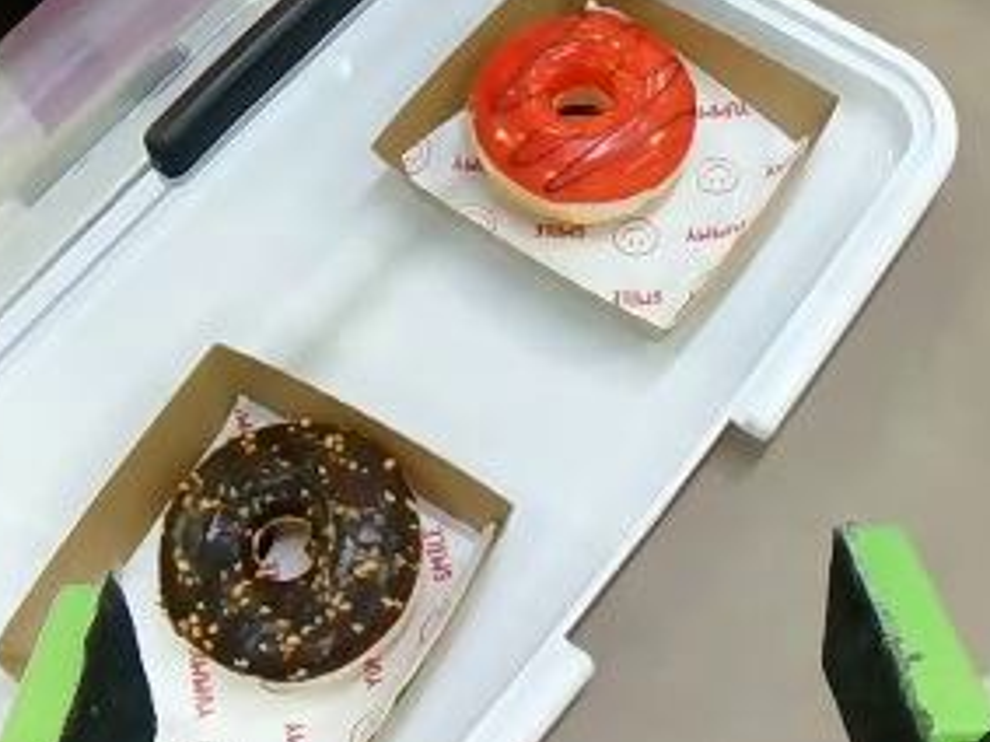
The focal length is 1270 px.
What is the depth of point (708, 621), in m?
0.424
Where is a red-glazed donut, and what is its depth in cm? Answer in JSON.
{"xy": [585, 106], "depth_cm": 51.1}
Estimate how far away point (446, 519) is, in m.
0.445
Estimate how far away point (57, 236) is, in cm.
31.2
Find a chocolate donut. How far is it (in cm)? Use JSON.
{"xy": [306, 474], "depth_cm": 42.4}
